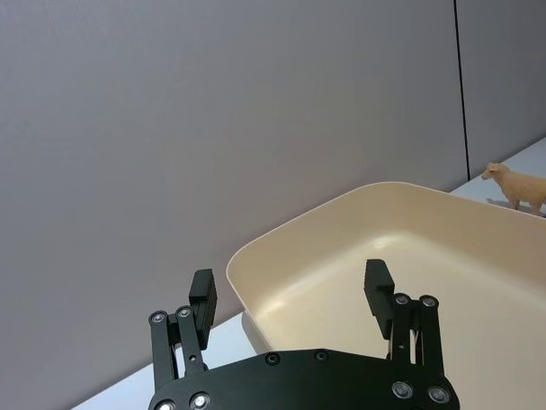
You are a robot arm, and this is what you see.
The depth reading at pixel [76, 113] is 0.294 m.
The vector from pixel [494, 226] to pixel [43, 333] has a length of 0.440 m.
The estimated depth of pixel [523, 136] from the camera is 0.617 m.
